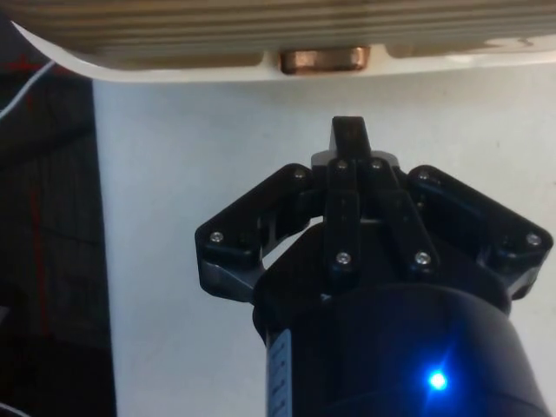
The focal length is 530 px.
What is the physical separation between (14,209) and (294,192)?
4.577 ft

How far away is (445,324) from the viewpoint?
11.8 cm

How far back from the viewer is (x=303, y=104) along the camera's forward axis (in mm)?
410

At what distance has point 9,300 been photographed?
4.967ft

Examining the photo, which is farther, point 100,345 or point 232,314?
point 100,345

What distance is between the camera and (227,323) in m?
0.499

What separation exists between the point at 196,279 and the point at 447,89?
0.878 ft

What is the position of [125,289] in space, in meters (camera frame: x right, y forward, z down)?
(-0.146, 0.504, 0.068)

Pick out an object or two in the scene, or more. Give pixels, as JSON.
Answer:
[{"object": "copper handle", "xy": [322, 60]}]

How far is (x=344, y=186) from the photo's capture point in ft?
0.581

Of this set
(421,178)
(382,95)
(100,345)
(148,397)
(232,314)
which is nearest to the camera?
(421,178)

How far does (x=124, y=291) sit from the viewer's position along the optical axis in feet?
1.657

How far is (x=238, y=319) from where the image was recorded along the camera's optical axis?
19.49 inches

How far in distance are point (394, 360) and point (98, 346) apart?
60.81 inches

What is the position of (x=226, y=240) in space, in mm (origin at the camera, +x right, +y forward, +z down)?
(-17, 167, 7)

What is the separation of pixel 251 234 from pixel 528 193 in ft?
1.024

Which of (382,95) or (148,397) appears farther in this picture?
(148,397)

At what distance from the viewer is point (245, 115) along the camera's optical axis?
1.380 ft
